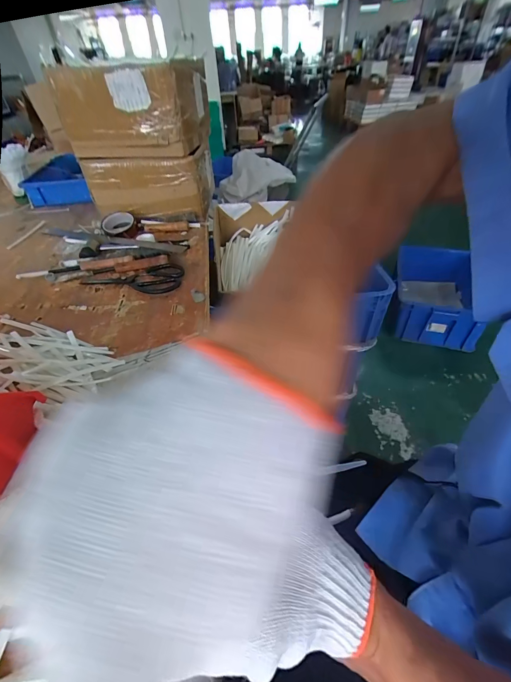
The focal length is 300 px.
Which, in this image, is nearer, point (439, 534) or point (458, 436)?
point (439, 534)

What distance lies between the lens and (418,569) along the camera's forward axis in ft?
1.159

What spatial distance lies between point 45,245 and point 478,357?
194.7 cm

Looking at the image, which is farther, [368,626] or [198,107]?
[198,107]

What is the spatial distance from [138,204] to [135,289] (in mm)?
472

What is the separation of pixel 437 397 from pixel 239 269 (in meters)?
1.079

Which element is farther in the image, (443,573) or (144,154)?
(144,154)

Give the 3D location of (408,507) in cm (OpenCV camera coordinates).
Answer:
(20.9, 22.7, 40.9)

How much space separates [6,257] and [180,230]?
1.594 ft

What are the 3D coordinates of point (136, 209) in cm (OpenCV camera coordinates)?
(-39.2, -43.3, 98.8)

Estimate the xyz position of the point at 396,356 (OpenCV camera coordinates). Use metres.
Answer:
(0.776, 0.087, 1.645)

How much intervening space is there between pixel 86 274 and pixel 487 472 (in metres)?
0.812

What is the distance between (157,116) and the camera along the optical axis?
0.789m

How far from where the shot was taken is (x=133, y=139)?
86.4cm

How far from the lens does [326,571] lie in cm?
17.7

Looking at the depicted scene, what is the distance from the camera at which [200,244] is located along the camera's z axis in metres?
0.837

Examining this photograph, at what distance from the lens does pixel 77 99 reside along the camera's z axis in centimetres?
77.9

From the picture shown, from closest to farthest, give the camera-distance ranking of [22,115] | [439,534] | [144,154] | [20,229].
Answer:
1. [439,534]
2. [144,154]
3. [20,229]
4. [22,115]

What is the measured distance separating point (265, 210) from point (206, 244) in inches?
11.47

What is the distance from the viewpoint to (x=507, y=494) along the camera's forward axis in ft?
0.829

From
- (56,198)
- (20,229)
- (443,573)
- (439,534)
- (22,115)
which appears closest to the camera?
(443,573)

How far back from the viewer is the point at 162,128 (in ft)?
2.681

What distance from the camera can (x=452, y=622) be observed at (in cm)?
30.5
